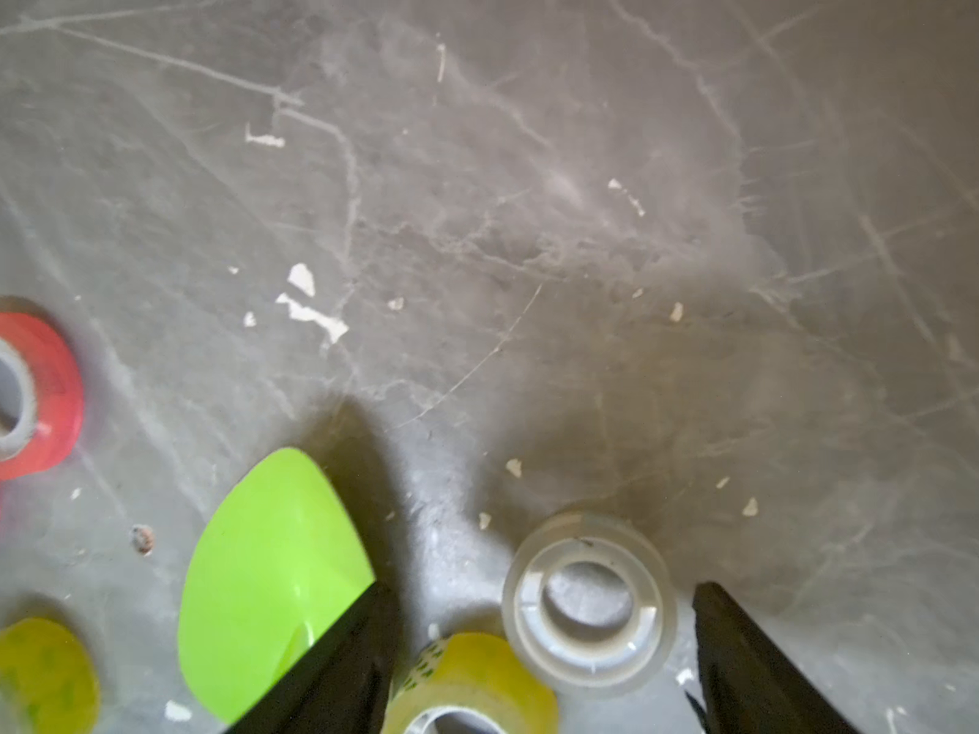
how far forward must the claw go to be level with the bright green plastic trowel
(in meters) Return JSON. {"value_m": 0.022}
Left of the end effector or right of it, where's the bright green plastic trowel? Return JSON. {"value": "left"}
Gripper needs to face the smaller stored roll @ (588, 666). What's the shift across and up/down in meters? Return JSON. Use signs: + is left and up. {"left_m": -0.014, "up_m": -0.039}
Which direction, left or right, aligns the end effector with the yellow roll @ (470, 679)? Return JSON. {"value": "left"}
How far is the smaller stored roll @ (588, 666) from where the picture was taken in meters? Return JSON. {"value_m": 0.121}
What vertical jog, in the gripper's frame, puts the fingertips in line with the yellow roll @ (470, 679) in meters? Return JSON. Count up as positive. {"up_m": -0.032}
